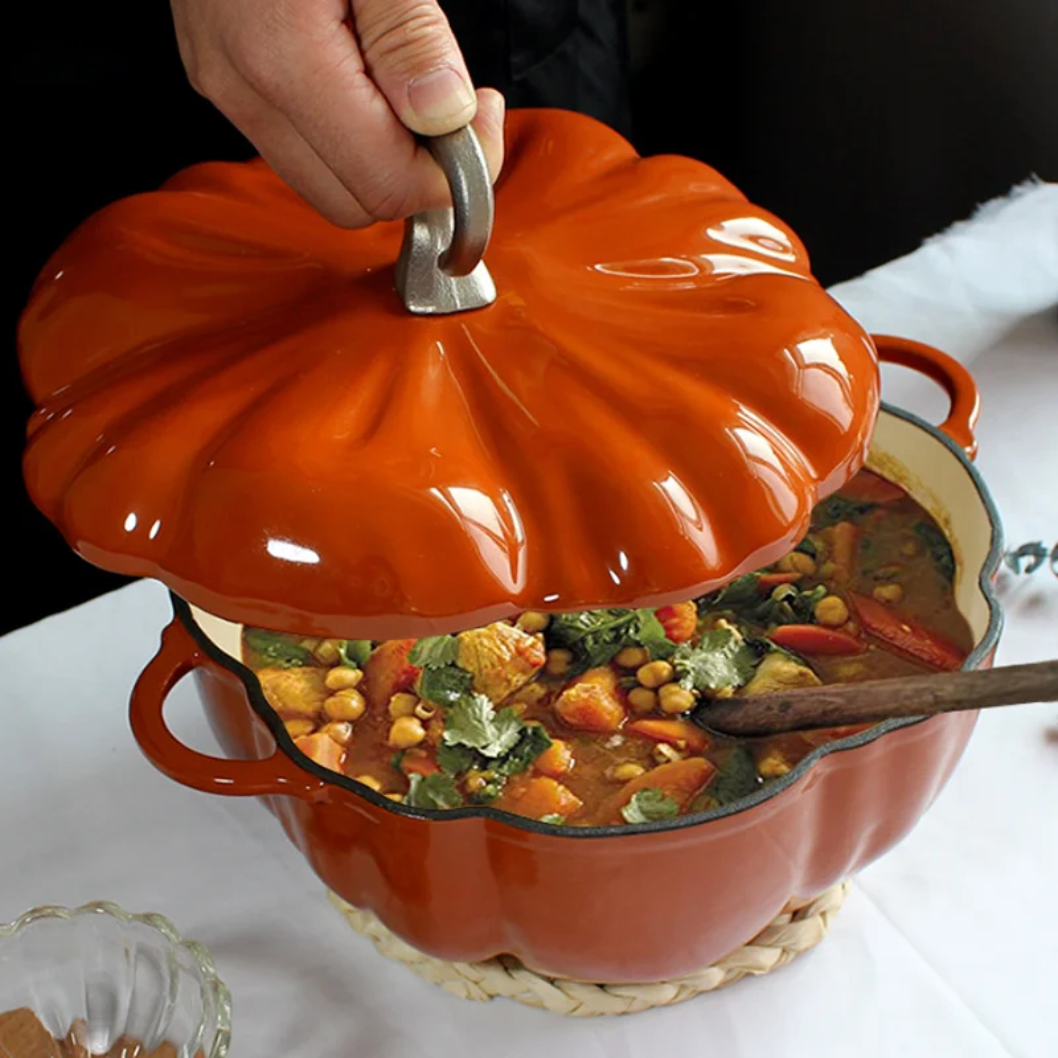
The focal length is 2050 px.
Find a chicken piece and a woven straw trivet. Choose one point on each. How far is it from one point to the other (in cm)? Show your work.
Chicken piece: pixel (500, 659), depth ~ 68.2 cm
Woven straw trivet: pixel (606, 997), depth ~ 69.5 cm
Gap in the image plane ~ 12.1 cm
Depth gap = 69.5 - 68.2 = 1.3 cm
Straight-line distance = sqrt(gap in the image plane**2 + depth gap**2) = sqrt(12.1**2 + 1.3**2) = 12.2 cm
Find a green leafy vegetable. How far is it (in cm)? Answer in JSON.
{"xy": [607, 635], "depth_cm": 69.0}
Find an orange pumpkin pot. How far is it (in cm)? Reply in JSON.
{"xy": [489, 509], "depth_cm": 58.0}
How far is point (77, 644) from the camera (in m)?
0.856
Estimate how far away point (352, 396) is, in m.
0.596
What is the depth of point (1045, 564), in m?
0.861
